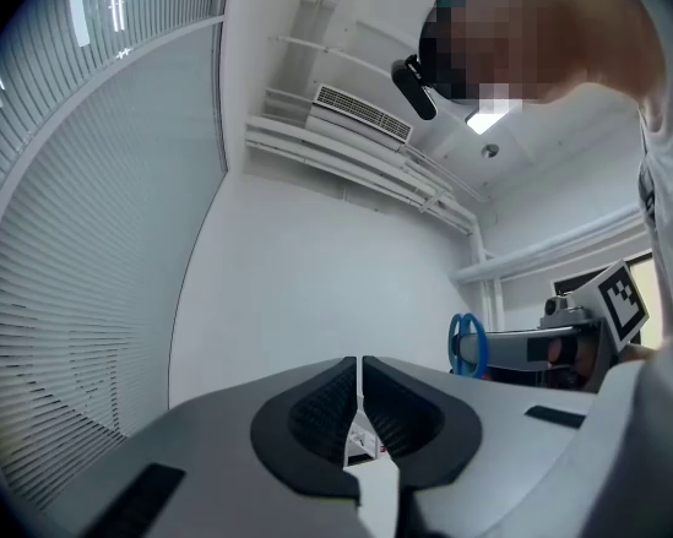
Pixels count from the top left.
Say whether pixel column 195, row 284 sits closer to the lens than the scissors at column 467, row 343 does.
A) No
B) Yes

A

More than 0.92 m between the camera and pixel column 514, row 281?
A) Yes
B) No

A

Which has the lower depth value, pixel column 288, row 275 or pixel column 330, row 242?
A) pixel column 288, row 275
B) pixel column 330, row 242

A

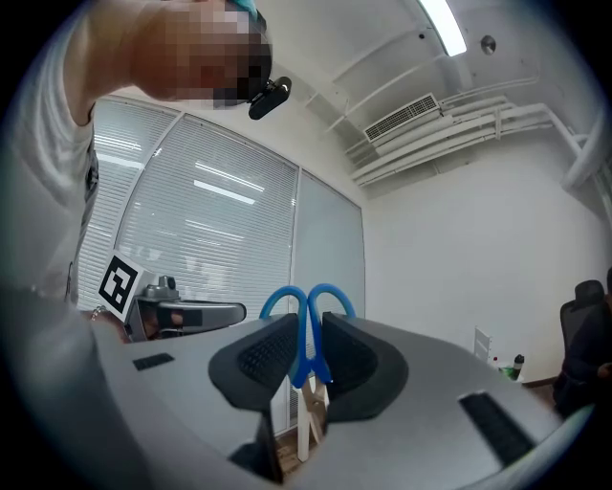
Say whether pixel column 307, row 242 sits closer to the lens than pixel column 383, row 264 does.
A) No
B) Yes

B

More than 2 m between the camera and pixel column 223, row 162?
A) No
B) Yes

A

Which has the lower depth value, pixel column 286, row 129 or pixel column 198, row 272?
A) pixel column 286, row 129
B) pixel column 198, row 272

B

